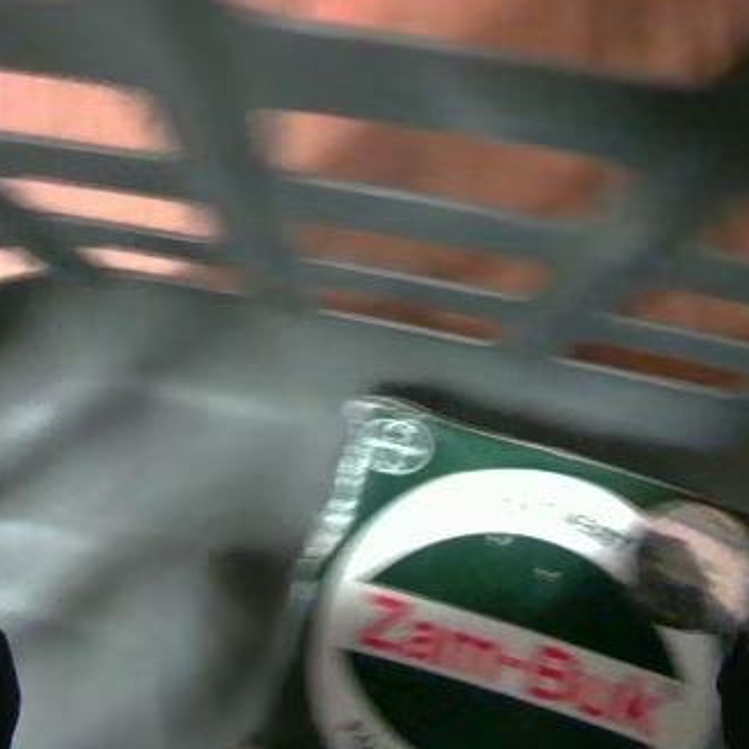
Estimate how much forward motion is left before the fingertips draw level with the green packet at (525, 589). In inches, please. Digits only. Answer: 0.5
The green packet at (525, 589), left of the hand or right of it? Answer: right
